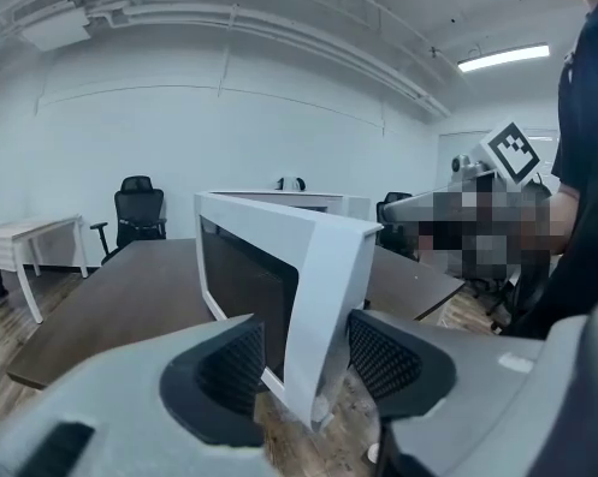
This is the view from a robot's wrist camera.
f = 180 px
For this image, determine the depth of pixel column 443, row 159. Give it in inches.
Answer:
Maybe 112.8 in.
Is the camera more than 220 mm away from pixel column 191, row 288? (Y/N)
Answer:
Y
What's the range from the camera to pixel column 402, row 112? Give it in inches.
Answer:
Approximately 101.9 in.
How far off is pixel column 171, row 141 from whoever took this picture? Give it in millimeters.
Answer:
About 1546 mm from the camera.
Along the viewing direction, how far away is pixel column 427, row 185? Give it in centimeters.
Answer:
Depth: 327.0 cm.
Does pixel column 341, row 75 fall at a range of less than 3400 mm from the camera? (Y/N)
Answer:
Y
